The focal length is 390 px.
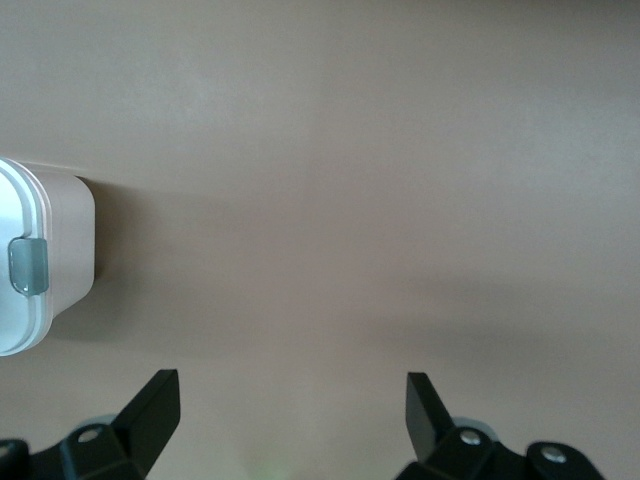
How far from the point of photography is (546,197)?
56.3 cm

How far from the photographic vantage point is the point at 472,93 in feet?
1.77

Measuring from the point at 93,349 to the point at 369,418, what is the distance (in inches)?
18.38

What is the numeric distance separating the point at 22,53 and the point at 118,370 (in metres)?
0.50

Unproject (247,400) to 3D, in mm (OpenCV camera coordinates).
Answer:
(-124, 263, 637)

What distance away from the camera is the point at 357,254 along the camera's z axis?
1.924 ft

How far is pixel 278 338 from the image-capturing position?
2.018 ft

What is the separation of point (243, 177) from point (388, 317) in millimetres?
307

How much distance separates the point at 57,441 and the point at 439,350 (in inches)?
26.19

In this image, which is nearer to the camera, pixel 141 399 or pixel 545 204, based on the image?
pixel 141 399

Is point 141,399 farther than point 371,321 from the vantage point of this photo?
No

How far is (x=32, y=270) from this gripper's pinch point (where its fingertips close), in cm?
40.9

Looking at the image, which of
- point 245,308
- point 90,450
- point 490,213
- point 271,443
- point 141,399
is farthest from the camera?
point 271,443

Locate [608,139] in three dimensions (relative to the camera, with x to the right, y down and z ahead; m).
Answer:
(0.408, -0.146, 0.546)

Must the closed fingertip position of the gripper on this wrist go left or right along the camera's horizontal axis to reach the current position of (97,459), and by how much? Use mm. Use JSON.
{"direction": "left", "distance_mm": 49}

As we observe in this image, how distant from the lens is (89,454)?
103 millimetres

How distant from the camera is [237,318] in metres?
0.61

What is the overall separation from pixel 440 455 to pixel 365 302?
497mm

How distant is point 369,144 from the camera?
1.826 ft

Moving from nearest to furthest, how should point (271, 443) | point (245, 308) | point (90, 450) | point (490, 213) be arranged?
point (90, 450), point (490, 213), point (245, 308), point (271, 443)

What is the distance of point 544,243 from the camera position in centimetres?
57.6

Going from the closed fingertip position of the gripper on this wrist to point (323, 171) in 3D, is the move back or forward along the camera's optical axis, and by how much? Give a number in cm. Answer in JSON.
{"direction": "forward", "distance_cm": 40.1}

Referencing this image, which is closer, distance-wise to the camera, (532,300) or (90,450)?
(90,450)

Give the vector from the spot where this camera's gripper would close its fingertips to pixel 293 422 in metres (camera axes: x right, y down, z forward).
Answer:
(-0.038, 0.242, 0.478)

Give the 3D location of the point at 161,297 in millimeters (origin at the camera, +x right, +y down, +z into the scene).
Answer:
(-254, 88, 608)

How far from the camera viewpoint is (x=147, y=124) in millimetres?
560

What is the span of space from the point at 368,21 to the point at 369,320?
43.3cm
